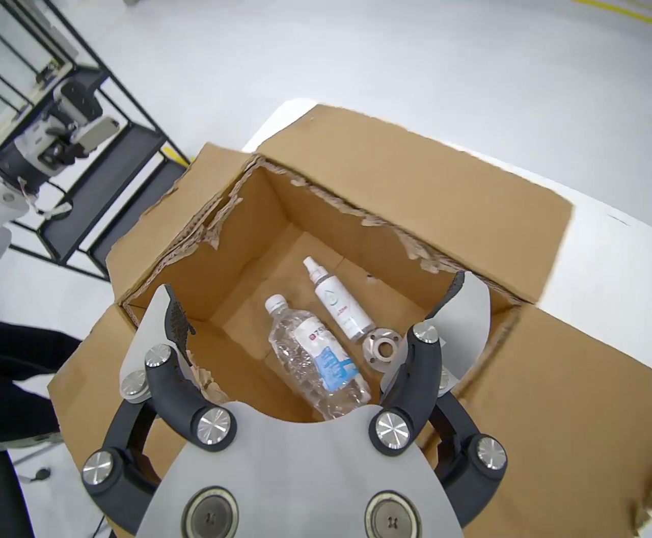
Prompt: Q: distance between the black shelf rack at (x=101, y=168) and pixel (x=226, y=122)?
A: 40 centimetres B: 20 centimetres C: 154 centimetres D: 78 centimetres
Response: D: 78 centimetres

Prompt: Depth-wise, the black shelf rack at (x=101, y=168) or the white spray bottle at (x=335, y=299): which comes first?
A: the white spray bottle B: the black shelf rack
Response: A: the white spray bottle

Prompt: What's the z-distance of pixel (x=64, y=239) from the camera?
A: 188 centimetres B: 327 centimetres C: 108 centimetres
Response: C: 108 centimetres

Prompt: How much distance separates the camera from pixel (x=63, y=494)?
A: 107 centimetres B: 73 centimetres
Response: A: 107 centimetres

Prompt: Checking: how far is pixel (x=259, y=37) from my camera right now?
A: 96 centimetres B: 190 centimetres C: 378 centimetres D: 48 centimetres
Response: B: 190 centimetres

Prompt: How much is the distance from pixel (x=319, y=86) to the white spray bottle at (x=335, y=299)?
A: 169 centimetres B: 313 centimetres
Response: A: 169 centimetres

